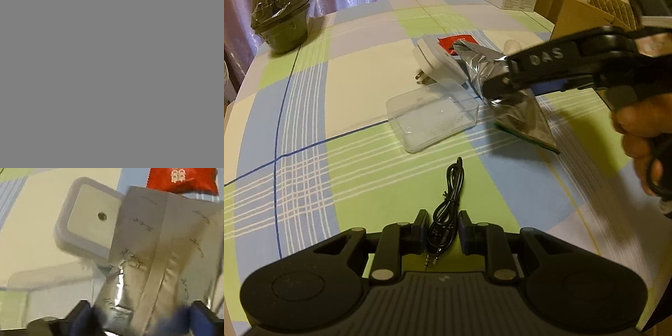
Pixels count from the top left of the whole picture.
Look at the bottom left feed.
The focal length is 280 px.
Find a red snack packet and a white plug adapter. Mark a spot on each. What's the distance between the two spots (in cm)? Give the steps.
Red snack packet: at (183, 175), depth ≈ 25.2 cm
White plug adapter: at (85, 221), depth ≈ 21.0 cm
Gap in the image plane ≈ 9.4 cm
Depth gap = 25.2 - 21.0 = 4.2 cm
Total distance = √(gap in the image plane² + depth gap²) = √(9.4² + 4.2²) = 10.3 cm
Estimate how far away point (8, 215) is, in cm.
32.5
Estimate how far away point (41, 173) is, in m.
0.36
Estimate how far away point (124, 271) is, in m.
0.14
